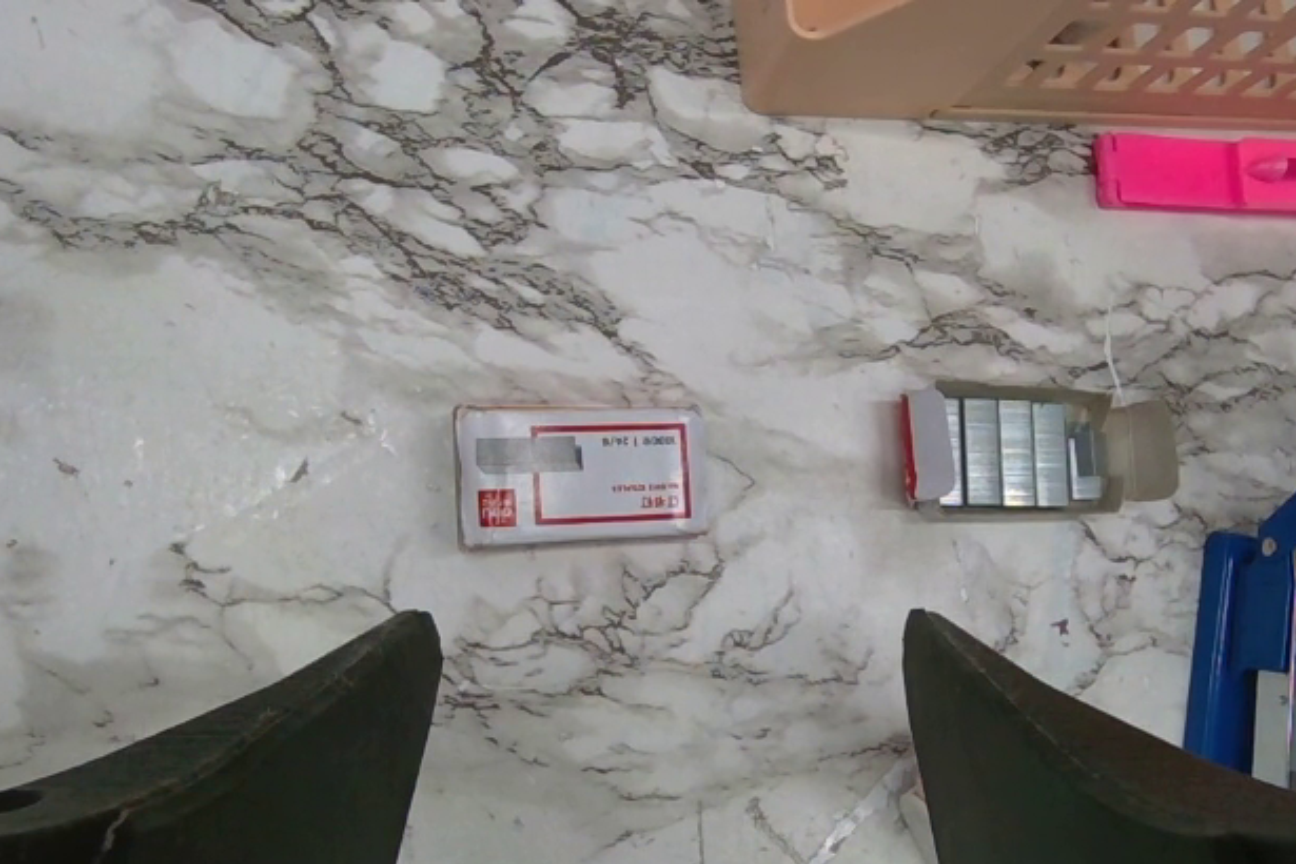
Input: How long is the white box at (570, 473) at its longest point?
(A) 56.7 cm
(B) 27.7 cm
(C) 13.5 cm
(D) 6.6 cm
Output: (D) 6.6 cm
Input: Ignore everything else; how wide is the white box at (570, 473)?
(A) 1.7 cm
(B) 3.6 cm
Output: (B) 3.6 cm
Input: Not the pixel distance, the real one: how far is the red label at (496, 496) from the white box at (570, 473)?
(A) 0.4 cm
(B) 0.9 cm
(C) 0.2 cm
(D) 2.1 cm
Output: (D) 2.1 cm
